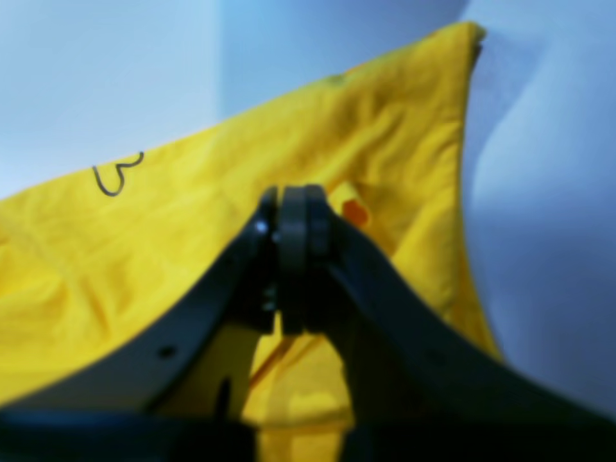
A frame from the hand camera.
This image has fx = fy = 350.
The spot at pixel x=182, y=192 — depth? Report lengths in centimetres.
22.3cm

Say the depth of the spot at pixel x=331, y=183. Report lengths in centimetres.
17.2cm

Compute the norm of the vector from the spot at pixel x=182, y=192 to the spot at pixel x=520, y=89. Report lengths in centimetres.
19.3cm

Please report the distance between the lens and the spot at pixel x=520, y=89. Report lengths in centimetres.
16.5cm

